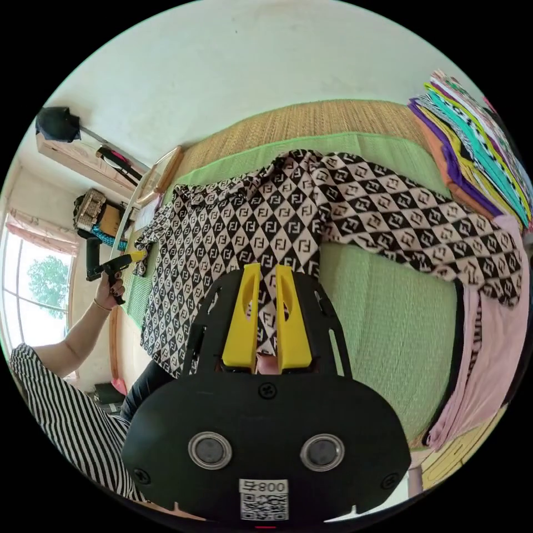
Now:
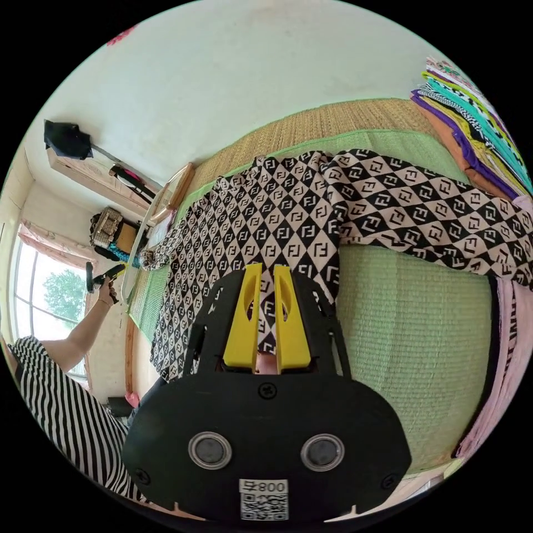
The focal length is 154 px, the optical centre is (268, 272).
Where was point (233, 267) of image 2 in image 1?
[223, 256]
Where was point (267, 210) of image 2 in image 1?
[256, 203]
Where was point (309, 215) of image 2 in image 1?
[296, 212]
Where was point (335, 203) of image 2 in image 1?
[319, 204]
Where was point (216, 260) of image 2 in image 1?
[206, 247]
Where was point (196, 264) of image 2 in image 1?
[186, 250]
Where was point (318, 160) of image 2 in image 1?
[308, 159]
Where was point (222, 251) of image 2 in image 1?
[212, 239]
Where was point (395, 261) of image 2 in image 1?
[368, 260]
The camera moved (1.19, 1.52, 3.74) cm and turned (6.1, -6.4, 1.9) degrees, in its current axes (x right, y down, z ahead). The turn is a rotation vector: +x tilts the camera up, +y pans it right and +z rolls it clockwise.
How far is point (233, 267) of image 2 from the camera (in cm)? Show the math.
In image 1: (223, 256)
Lens distortion: small
Corrected for the turn = (223, 256) rotated by (-6.1, 6.4, -1.9) degrees = (241, 274)
Shift in x = 241 - 233 = 8 px, too small to triangulate
Depth ≈ 38.0 cm
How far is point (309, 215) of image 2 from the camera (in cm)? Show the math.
In image 1: (296, 212)
Lens distortion: small
Corrected for the turn = (296, 212) rotated by (-6.1, 6.4, -1.9) degrees = (311, 228)
Shift in y = 228 - 215 = 13 px
Pixels from centre = 228 - 272 = -44 px
Depth = (focal length · move down - pixels from centre · move ahead) / shift = (154 · 1.52 - (-44) · 3.74) / 13 = (234.08 - (-164.56)) / 13 = 398.64 / 13 = 30.7 cm
